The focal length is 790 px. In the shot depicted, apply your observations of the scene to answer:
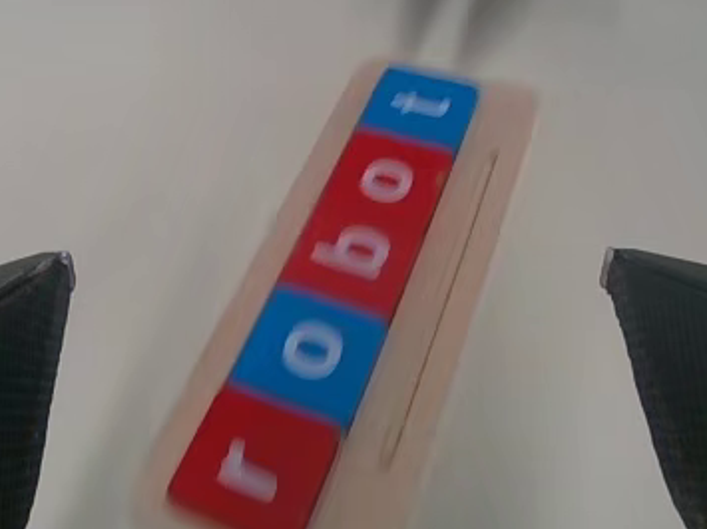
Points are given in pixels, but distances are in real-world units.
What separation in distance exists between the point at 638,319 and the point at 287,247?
132 millimetres

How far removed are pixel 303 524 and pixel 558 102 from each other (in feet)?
0.53

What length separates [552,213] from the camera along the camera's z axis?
23.6 cm

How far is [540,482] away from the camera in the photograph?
189 millimetres

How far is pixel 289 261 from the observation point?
0.21 metres

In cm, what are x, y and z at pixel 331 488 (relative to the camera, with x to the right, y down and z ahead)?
(-0.5, 5.0, 18.1)

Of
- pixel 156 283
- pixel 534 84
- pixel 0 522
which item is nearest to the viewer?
pixel 0 522

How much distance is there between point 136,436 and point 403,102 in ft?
0.43

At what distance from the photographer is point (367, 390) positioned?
0.20 meters

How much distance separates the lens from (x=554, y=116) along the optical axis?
0.849 ft

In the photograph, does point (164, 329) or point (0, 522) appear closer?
point (0, 522)

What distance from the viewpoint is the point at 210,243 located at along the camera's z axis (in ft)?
0.75

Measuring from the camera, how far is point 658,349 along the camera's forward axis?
9.7 cm

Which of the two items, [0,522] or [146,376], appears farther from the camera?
[146,376]

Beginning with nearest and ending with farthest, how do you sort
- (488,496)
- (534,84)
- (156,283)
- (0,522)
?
1. (0,522)
2. (488,496)
3. (156,283)
4. (534,84)

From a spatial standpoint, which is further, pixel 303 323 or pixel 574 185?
pixel 574 185

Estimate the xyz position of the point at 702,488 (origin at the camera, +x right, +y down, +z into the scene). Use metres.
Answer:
(0.036, 0.023, 0.087)

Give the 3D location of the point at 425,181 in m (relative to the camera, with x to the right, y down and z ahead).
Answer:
(0.020, -0.024, 0.231)

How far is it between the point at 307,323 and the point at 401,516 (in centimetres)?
5.1

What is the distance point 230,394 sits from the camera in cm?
18.9

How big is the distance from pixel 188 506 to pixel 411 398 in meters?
0.06

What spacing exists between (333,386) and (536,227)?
8.2 cm

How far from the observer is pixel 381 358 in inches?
7.89
